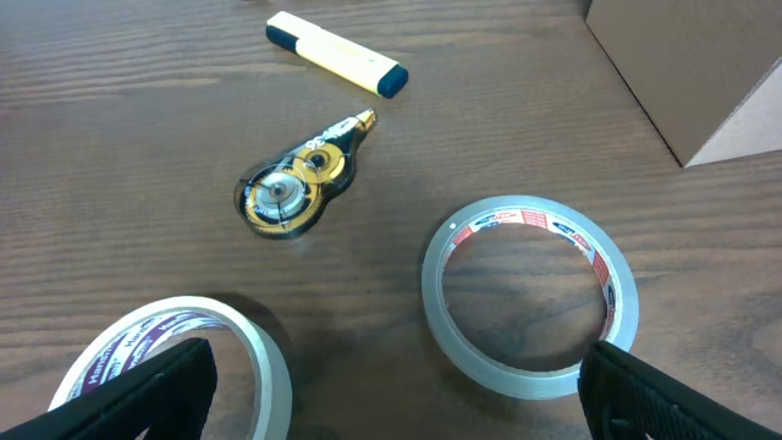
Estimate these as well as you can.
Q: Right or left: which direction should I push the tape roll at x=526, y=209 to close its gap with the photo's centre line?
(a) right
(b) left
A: (b)
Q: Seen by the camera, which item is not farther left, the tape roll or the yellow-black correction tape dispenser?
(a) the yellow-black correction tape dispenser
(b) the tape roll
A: (b)
